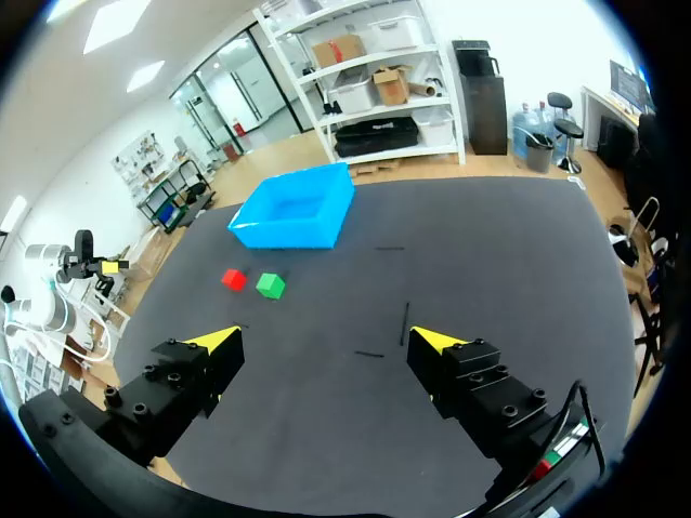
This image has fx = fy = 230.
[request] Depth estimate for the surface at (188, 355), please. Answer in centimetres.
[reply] 6.4 centimetres or so.
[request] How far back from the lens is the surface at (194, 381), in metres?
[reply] Looks like 0.060 metres.
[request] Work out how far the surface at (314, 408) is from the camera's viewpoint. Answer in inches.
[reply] 9.2 inches.
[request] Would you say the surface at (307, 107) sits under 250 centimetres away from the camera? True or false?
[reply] true
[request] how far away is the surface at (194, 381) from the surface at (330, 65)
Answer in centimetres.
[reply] roughly 186.8 centimetres
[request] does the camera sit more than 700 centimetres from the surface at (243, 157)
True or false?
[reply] false
